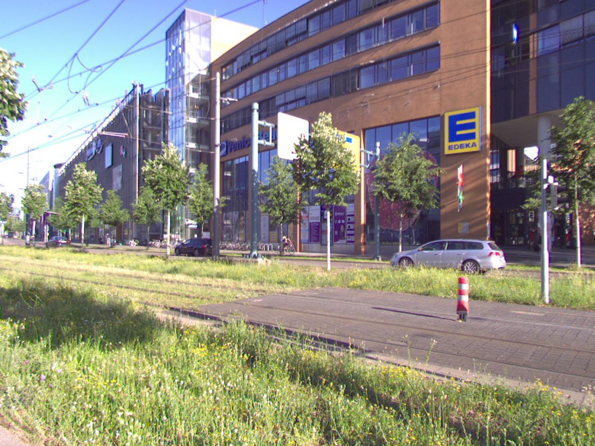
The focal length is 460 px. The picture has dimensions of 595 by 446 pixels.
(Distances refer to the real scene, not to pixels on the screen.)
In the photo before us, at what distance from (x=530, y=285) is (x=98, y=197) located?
2953 cm

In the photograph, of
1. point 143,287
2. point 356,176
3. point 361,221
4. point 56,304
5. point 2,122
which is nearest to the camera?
point 2,122

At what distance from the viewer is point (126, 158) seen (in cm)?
7121

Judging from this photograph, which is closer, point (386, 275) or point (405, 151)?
point (386, 275)

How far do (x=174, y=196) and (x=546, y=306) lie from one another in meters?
19.1

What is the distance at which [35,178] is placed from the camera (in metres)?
40.0

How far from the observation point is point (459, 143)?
3310cm

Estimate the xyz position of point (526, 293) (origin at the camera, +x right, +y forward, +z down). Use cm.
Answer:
(569, 1166, 170)

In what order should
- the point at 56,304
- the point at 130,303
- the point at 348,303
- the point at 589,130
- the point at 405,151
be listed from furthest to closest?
the point at 405,151, the point at 589,130, the point at 348,303, the point at 130,303, the point at 56,304

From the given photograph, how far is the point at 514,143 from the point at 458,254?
92.6ft

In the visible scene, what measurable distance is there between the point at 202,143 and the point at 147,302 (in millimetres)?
51745

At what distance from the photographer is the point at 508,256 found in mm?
18016

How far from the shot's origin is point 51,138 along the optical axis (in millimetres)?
20984

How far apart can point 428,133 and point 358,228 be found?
9332mm

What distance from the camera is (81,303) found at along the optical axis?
8737mm

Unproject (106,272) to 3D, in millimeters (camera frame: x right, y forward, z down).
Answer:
(-8548, 20130, 2170)

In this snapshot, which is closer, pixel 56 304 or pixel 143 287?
pixel 56 304

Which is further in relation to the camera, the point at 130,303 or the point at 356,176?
the point at 356,176

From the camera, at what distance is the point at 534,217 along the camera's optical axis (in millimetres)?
35723

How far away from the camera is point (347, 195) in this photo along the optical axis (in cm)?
1750

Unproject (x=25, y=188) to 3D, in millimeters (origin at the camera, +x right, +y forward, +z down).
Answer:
(-24109, 39553, -2979)

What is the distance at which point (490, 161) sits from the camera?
1282 inches

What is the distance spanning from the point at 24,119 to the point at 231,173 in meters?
48.3
